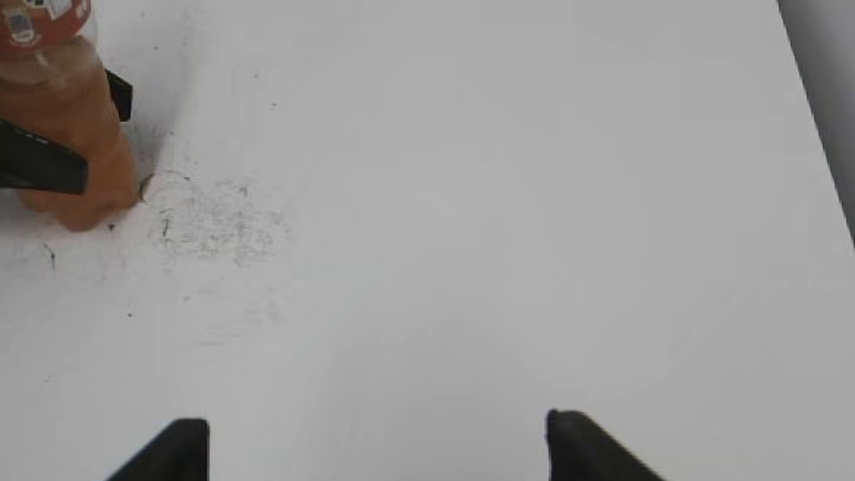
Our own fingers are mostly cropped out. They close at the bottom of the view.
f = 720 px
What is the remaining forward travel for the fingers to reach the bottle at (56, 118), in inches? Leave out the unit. 9.1
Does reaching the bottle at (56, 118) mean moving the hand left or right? left
